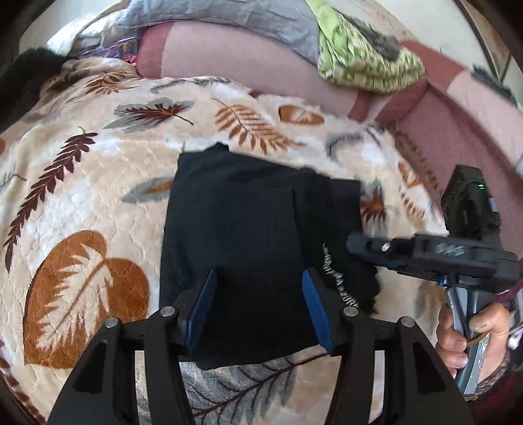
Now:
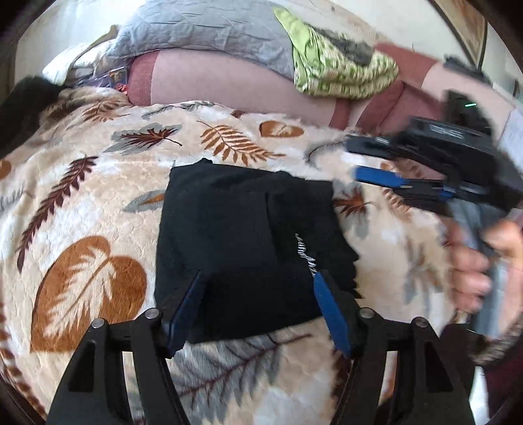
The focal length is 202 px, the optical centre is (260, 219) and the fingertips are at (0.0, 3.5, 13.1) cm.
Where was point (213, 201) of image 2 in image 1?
[229, 197]
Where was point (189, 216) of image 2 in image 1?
[201, 212]
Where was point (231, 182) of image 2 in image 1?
[250, 177]
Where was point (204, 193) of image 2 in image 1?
[220, 187]
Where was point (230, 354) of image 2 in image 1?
[244, 376]
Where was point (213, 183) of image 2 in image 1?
[230, 176]
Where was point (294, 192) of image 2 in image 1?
[319, 192]
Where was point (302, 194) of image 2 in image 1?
[327, 195]
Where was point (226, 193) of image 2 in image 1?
[245, 188]
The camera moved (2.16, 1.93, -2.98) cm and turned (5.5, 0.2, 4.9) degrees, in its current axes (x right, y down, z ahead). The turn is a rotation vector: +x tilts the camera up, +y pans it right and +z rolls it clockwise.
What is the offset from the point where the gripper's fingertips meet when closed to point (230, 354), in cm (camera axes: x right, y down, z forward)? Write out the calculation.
In image 1: (244, 376)
Lens distortion: too large to triangulate
Depth by eye ≈ 13.3 cm
Right of the camera ≈ -2.4 cm
Down from the camera ≈ 10.7 cm
Offset = (right, down, depth) − fingertips = (-2.4, 10.7, 13.3) − (0.0, 3.5, 13.1) = (-2.4, 7.2, 0.2) cm
Between the fingers? no
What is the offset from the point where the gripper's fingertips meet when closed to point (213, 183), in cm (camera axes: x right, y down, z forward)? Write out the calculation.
In image 1: (230, 176)
Lens distortion: small
Corrected for the turn = (230, 176) rotated by (-5.5, -0.2, -4.9) degrees = (227, 199)
Disparity in y = 199 − 183 = 16 px
Pixels from centre = 199 − 219 = -20 px
Depth = (focal length × move down − pixels from centre × move ahead) / disparity = (202 × 1.93 − (-20) × (-2.98)) / 16 = (389.86 − 59.6) / 16 = 330.26 / 16 = 20.6 cm
Right of the camera ≈ -4.9 cm
Down from the camera ≈ -3.8 cm
Offset = (right, down, depth) − fingertips = (-4.9, -3.8, 20.6) − (0.0, 3.5, 13.1) = (-4.9, -7.3, 7.5) cm
Between the fingers? no
